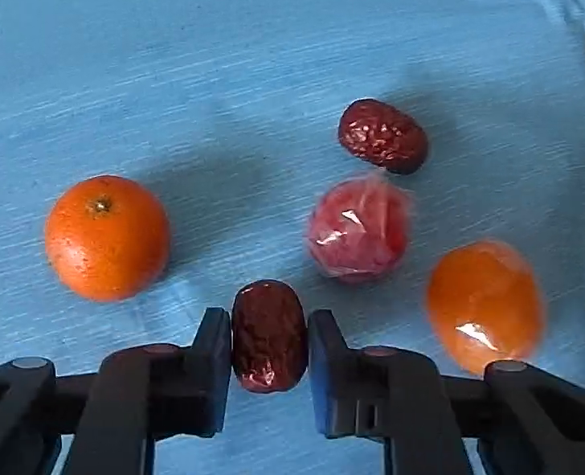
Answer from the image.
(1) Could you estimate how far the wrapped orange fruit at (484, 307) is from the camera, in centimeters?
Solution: 16.1 cm
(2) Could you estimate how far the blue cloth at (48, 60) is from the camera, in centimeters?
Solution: 21.5 cm
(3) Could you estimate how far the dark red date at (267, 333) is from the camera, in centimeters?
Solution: 14.0 cm
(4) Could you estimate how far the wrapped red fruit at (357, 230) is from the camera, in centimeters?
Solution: 17.5 cm
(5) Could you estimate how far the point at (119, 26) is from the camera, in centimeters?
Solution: 22.5 cm
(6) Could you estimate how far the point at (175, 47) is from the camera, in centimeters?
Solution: 22.2 cm
